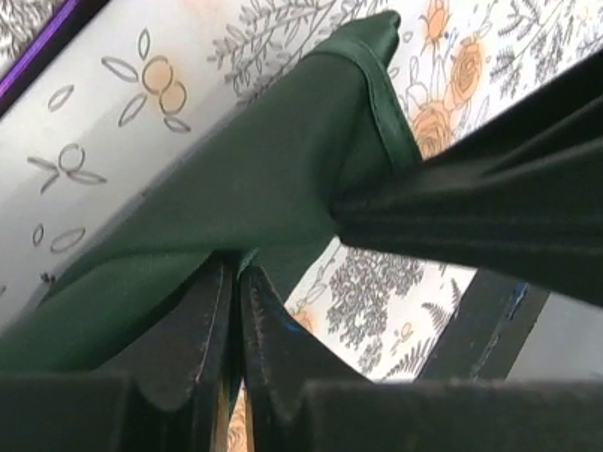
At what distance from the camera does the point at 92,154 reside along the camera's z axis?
0.141 m

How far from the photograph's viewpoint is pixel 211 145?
0.449 feet

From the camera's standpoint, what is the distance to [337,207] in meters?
0.139

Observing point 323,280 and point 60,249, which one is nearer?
point 60,249

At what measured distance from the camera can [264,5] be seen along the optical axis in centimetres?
17.0

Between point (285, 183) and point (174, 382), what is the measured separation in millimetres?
68

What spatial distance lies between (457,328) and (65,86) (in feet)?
0.898

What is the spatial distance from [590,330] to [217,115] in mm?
539

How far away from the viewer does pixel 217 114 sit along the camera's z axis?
6.60 inches

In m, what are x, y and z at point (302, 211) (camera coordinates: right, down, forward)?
(0.000, -0.003, 0.137)

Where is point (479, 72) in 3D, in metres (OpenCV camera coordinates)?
(0.083, -0.072, 0.280)

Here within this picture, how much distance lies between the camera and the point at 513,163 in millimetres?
124

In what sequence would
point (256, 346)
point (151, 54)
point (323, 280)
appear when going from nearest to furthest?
point (256, 346), point (151, 54), point (323, 280)

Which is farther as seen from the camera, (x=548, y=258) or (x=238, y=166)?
(x=238, y=166)

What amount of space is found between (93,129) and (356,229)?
68mm

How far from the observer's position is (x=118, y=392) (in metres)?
0.038

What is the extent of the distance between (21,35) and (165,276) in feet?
0.200

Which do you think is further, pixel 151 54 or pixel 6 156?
pixel 151 54

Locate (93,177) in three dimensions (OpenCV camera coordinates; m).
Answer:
(-0.052, -0.012, 0.143)

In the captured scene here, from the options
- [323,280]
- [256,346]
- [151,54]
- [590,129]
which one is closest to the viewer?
[256,346]

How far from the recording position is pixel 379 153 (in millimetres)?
148

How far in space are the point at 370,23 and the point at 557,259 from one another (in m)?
0.079

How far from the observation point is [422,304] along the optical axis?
0.302 meters
